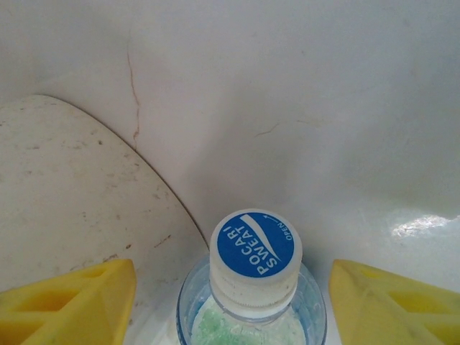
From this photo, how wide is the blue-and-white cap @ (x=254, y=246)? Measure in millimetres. roughly 28 mm
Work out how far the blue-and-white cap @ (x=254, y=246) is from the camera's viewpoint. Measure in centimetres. About 9.0 cm.
